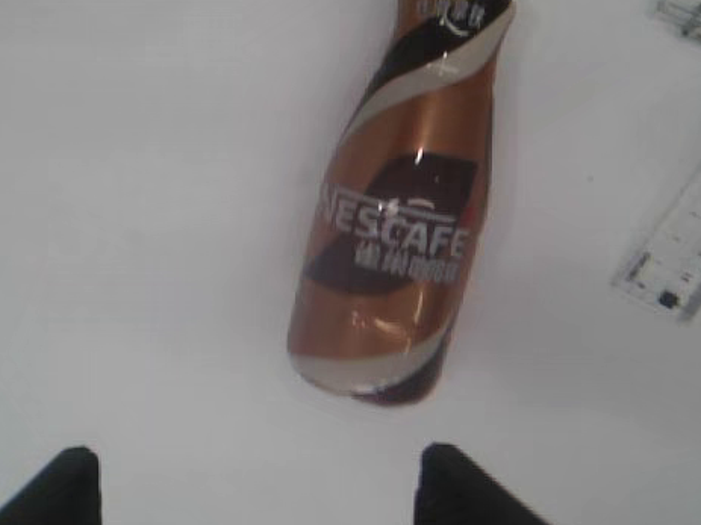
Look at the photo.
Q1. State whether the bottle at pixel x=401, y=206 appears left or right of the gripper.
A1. right

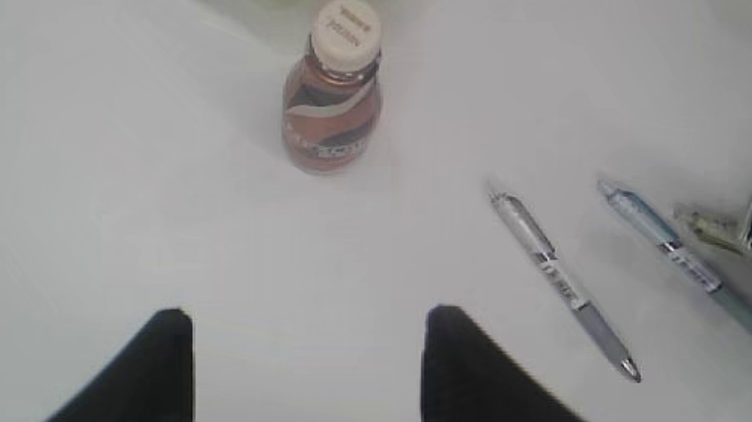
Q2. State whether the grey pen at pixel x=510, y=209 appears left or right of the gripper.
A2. right

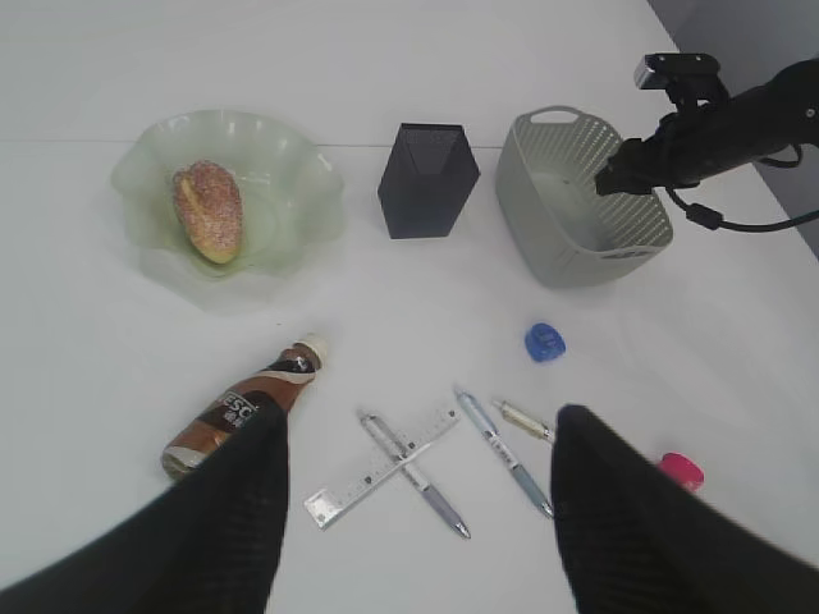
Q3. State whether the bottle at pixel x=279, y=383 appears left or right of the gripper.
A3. left

